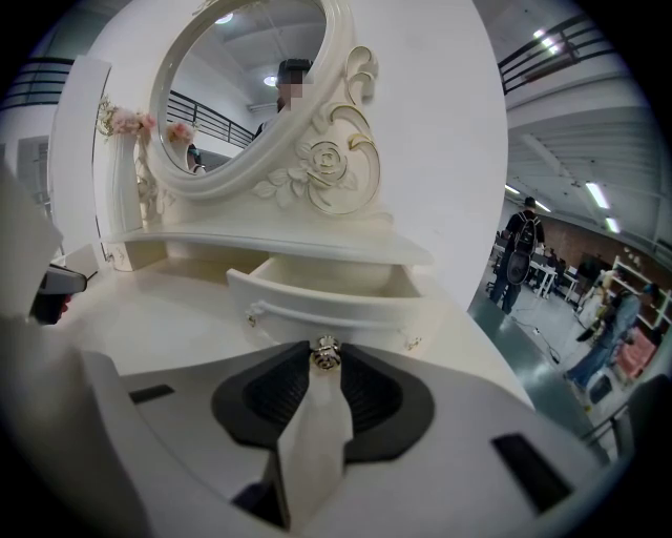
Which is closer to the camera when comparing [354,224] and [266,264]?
[266,264]

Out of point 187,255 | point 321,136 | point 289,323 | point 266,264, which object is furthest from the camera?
point 187,255

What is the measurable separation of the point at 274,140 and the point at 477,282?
0.521m

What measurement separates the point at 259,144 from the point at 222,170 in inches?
3.35

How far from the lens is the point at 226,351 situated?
0.127 metres

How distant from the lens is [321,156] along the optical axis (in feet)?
0.674

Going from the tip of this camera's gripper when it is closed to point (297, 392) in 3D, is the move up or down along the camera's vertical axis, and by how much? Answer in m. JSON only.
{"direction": "down", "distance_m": 0.024}

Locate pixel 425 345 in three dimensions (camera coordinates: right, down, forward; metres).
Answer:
(0.108, 0.086, 0.153)

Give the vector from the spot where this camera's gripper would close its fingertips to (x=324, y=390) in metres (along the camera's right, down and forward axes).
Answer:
(0.003, 0.053, 0.013)

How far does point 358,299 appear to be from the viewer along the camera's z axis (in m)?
0.103

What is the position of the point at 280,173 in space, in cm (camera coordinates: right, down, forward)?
(-8.1, -15.8, 23.4)

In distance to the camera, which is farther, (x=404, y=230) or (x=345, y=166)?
(x=404, y=230)

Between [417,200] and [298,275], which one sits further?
[417,200]

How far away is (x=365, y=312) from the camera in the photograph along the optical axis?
0.337 ft

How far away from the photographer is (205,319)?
15.8 cm

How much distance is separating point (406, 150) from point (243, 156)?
26.6cm

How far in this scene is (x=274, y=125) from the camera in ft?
0.627

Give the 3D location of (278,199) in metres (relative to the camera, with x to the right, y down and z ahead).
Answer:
(-0.087, -0.120, 0.252)

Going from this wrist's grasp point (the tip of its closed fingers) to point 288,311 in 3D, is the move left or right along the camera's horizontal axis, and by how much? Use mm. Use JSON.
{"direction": "left", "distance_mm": 23}

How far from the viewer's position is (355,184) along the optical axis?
225mm

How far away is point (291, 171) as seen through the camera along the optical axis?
0.758ft

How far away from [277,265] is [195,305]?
144mm

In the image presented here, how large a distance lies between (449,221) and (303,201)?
0.882 ft

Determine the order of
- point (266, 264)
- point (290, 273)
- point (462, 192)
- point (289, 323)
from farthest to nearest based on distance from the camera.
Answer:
point (462, 192), point (290, 273), point (266, 264), point (289, 323)

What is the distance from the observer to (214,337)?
139 mm

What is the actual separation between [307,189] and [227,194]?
15.4 cm

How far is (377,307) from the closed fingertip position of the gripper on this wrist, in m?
0.048
